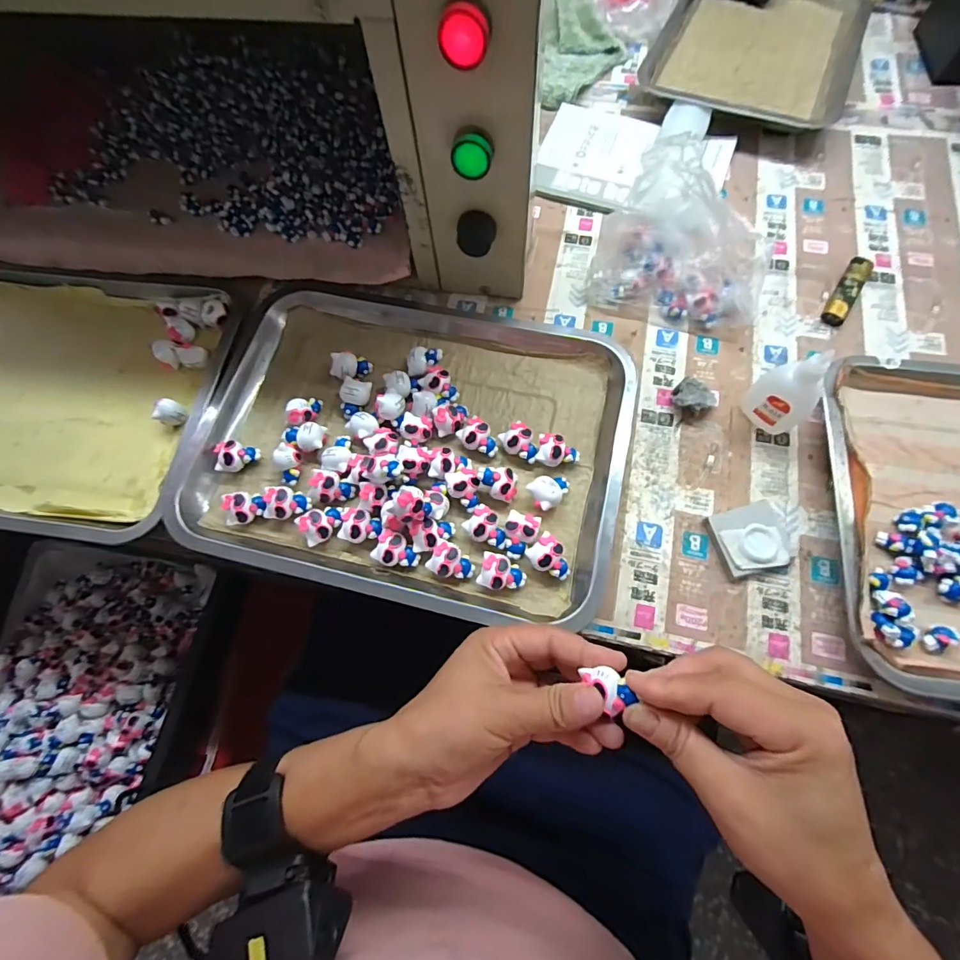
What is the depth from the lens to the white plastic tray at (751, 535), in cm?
36.5
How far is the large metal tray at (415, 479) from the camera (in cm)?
38.9
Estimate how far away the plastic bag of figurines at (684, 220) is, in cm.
41.4
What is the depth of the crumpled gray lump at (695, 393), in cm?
40.3
